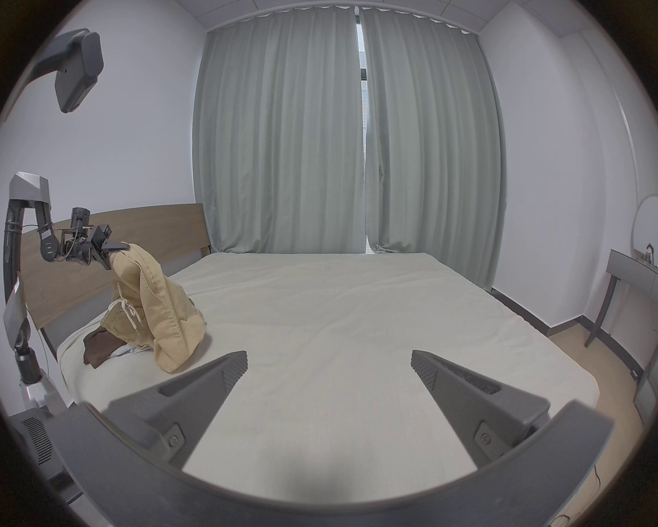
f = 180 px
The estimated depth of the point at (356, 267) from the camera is 111.3 cm.
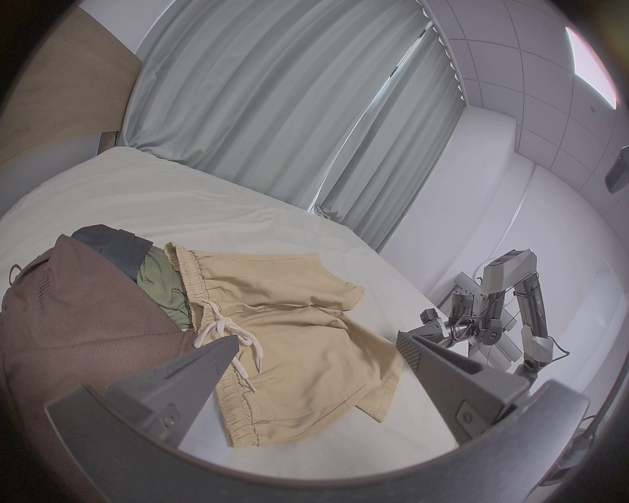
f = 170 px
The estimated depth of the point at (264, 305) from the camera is 27.1 cm.
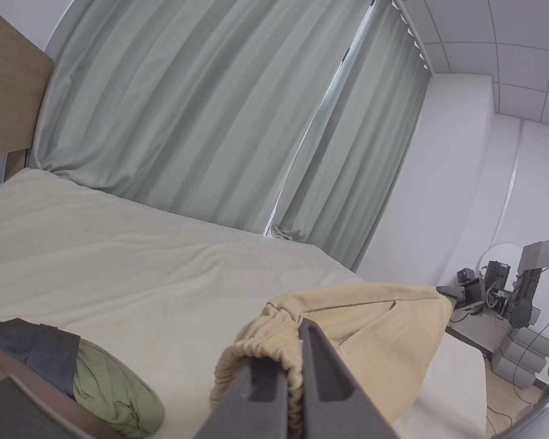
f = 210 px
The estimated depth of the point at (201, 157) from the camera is 107.3 cm.
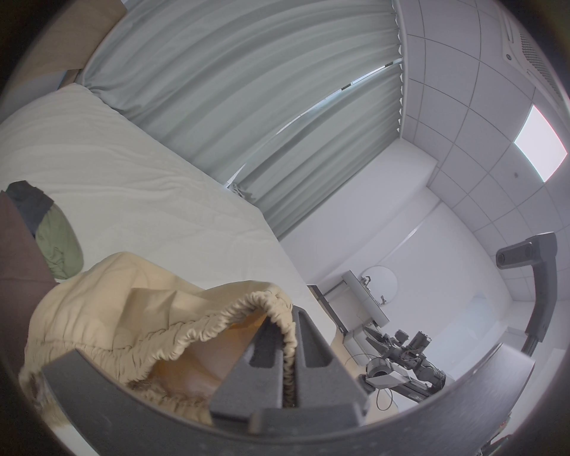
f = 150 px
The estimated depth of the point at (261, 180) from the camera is 146.4 cm.
